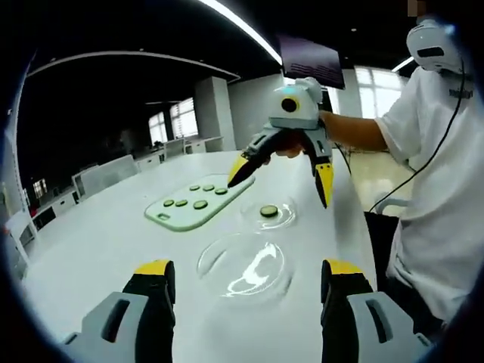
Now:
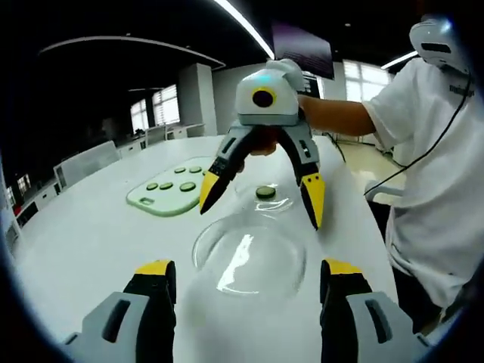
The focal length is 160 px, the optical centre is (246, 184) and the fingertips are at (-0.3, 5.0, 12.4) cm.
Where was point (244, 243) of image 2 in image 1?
[243, 257]
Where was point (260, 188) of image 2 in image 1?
[264, 208]
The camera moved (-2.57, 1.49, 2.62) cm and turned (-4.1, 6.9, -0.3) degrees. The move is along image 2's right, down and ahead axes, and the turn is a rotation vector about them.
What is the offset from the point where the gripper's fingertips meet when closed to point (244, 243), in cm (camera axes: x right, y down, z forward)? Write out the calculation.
In image 1: (243, 257)
Lens distortion: small
Corrected for the turn = (243, 257) rotated by (4.1, -6.9, 0.3) degrees = (224, 244)
Parallax in x = 224 - 244 = -20 px
Pixels from centre = 224 - 246 = -22 px
Depth = (focal length * move right - pixels from centre * move ahead) / parallax = (160 * (-2.57) - (-22) * 2.62) / (-20) = (-411.2 - (-57.64)) / (-20) = -353.56 / (-20) = 17.7 cm
Right of the camera ~ -0.3 cm
Down from the camera ~ 6.9 cm
From the fingertips = (right, down, depth) - fingertips = (-0.3, 6.9, 17.7) - (-0.3, 5.0, 12.4) = (0.0, 1.9, 5.3) cm
Between the fingers? no
